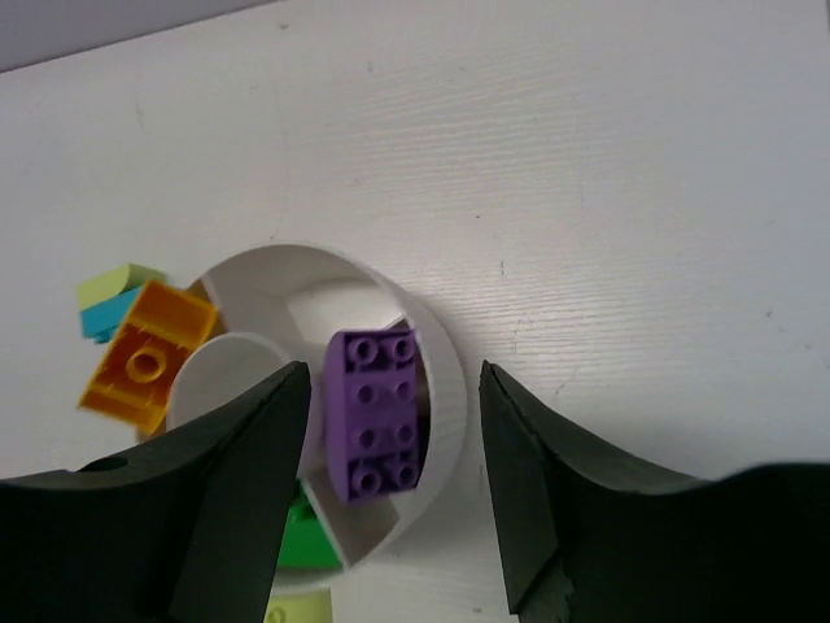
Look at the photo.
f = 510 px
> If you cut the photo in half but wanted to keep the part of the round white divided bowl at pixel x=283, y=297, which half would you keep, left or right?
Left
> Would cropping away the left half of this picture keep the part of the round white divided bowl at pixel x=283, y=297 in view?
No
